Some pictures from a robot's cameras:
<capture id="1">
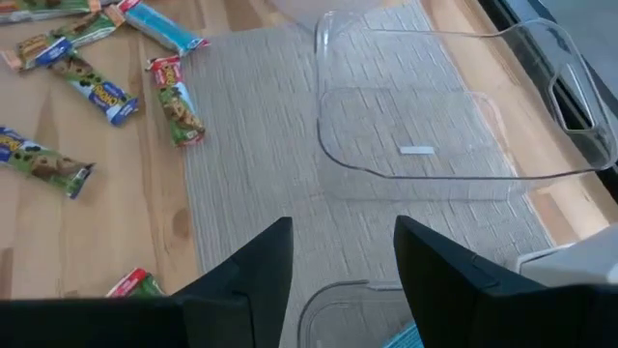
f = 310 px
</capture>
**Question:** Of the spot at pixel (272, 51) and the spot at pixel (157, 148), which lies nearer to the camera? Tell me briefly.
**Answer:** The spot at pixel (157, 148) is the nearer one.

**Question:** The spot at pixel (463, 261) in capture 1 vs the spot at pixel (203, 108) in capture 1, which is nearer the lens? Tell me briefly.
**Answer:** It looks like the spot at pixel (463, 261) in capture 1 is nearer.

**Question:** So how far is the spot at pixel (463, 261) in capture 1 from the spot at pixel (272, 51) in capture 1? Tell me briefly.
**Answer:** My estimate is 15.7 inches.

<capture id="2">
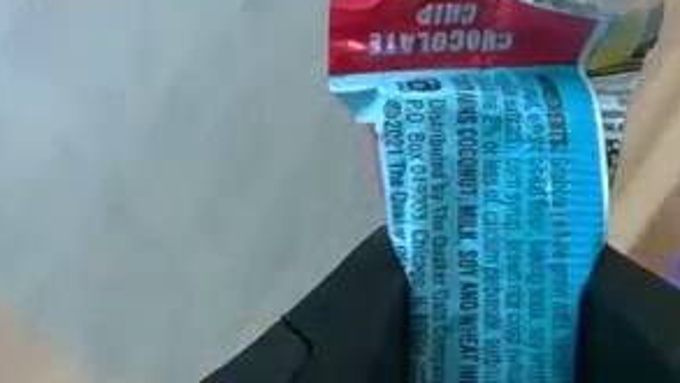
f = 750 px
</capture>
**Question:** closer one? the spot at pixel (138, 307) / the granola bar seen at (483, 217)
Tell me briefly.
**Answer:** The granola bar seen at (483, 217) is the nearer one.

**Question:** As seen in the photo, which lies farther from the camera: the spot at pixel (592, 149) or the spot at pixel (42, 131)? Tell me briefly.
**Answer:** The spot at pixel (42, 131) lies farther out.

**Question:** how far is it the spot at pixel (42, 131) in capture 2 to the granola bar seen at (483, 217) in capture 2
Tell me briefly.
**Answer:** Roughly 4.5 inches in a straight line.

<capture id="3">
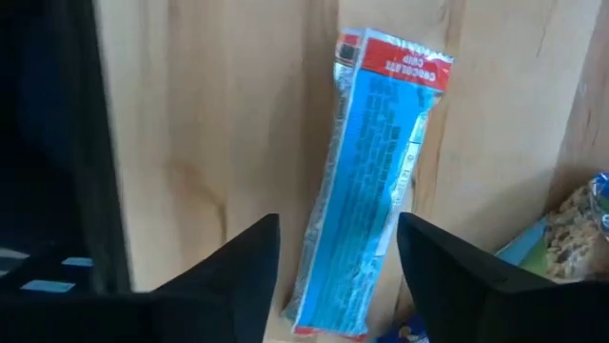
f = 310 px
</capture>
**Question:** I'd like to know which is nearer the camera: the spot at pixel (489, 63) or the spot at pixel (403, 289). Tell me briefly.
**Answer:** The spot at pixel (489, 63) is nearer.

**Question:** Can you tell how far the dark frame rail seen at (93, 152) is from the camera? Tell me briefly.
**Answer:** Looks like 5.6 inches.

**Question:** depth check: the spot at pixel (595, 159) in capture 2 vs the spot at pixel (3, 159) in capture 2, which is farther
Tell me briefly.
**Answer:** The spot at pixel (3, 159) in capture 2 is more distant.

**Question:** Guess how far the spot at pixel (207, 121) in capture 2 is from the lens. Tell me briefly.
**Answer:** 6.4 inches.

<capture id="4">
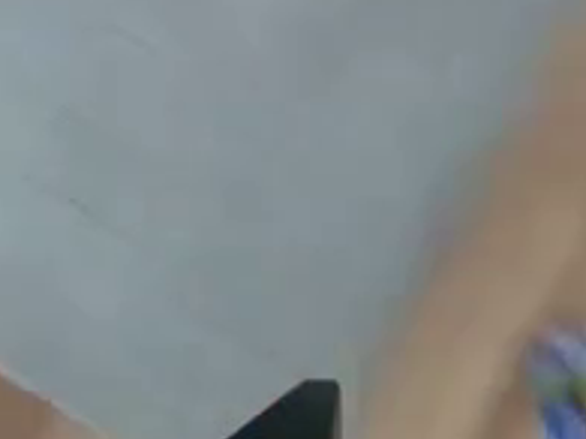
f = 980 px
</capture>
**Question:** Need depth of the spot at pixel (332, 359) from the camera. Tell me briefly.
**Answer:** Looks like 11.8 inches.

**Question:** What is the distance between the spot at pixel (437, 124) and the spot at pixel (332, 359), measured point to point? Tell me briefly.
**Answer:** Estimated: 3.1 inches.

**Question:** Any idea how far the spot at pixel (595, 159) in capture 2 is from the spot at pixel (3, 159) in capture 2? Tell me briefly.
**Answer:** Around 5.1 inches, point to point.

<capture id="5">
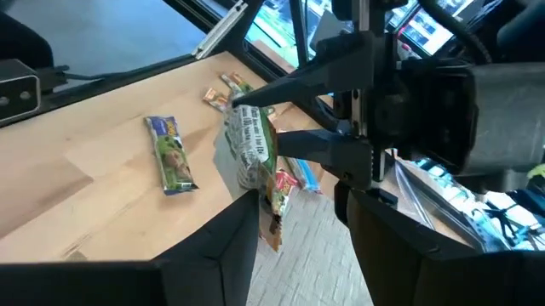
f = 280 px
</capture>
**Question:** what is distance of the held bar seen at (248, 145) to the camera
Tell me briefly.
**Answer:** Maybe 5.0 inches.

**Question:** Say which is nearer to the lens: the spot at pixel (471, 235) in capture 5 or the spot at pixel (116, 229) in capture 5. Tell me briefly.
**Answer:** The spot at pixel (116, 229) in capture 5.

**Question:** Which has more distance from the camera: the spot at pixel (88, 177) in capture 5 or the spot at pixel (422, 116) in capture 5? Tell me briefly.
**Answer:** The spot at pixel (88, 177) in capture 5 sits farther back.

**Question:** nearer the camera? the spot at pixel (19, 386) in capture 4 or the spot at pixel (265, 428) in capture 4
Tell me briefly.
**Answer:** The spot at pixel (265, 428) in capture 4.

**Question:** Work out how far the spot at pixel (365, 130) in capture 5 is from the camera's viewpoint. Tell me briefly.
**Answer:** About 6.9 inches.

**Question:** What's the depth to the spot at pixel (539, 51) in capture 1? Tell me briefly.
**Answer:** It's about 16.8 inches away.

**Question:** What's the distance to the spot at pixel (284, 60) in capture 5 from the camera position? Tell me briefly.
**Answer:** About 27.6 inches from the camera.

